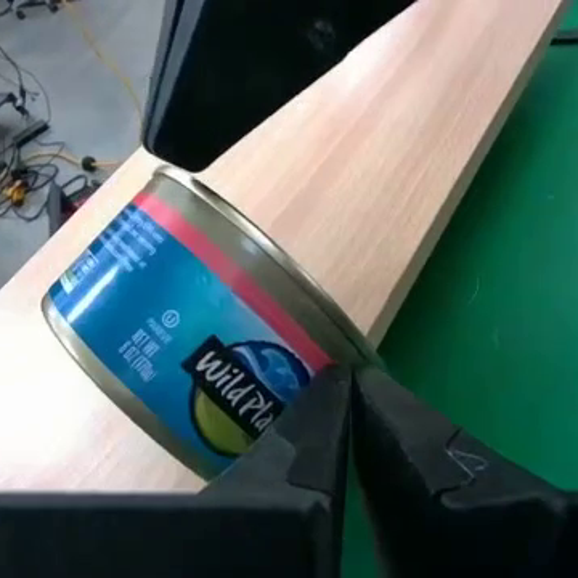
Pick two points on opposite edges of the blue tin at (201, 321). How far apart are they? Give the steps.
True span ≈ 4.3 cm
Edge pixels: (118, 405), (275, 248)
Span in pixels = √((275 − 118)² + (405 − 248)²) = 222 px
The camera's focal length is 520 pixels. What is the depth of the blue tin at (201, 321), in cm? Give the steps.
Distance from the camera = focal length × true span ÷ span in pixels = 520 × 4.3 ÷ 222 = 10.1 cm
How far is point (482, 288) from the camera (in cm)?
22.9
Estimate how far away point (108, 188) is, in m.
0.287
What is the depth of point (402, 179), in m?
0.218
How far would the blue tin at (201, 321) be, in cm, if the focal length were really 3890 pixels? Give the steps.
Distance from the camera = focal length × true span ÷ span in pixels = 3890 × 4.3 ÷ 222 = 75.3 cm
